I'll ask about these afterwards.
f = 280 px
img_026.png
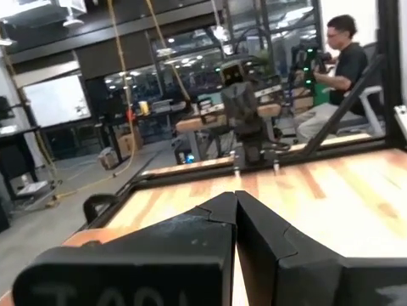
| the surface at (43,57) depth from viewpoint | 475 cm. |
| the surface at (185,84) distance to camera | 475 cm. |
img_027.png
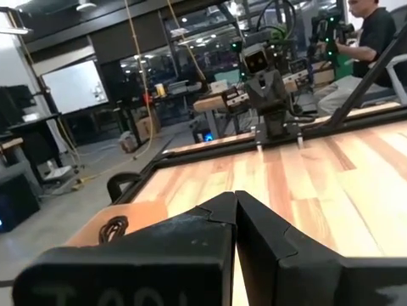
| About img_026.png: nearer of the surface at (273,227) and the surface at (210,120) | The surface at (273,227). |
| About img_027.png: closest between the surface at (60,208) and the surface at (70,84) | The surface at (60,208). |
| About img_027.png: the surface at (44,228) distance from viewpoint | 289 cm. |
